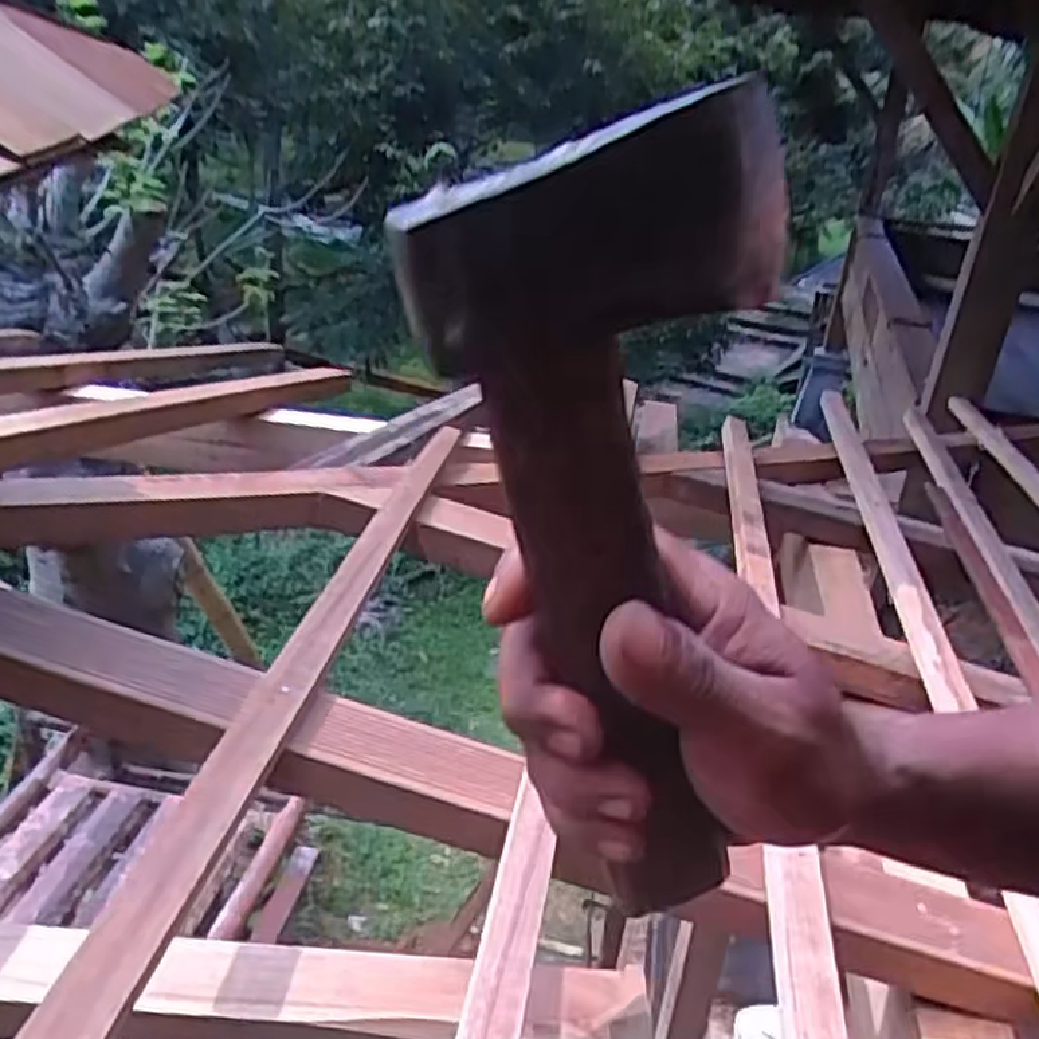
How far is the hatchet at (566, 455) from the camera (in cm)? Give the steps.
Edge pixels: (470, 179), (725, 878)
Real span ~ 20.2 cm
Apparent span = sqrt((725 - 470)**2 + (878 - 179)**2) = 744 px
Focal length ~ 930 px
Distance = focal length * real span / apparent span = 930 * 20.2 / 744 = 25.2 cm
